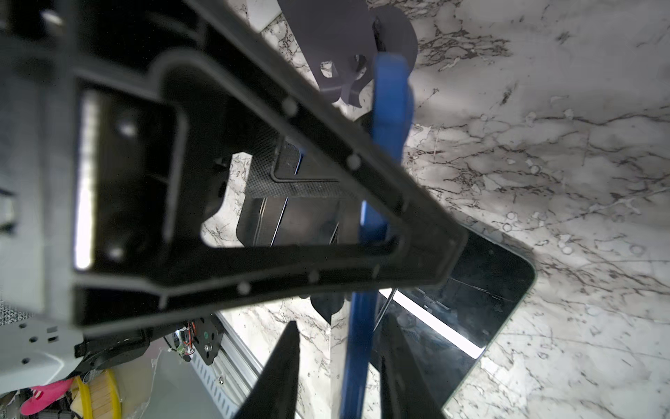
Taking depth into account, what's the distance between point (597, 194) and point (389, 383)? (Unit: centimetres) 17 centimetres.
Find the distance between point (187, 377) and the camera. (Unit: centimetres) 41 centimetres.
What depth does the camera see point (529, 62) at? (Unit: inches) 6 inches.
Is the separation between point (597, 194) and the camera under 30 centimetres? Yes.
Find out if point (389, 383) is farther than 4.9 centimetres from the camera Yes.
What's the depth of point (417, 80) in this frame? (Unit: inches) 8 inches.
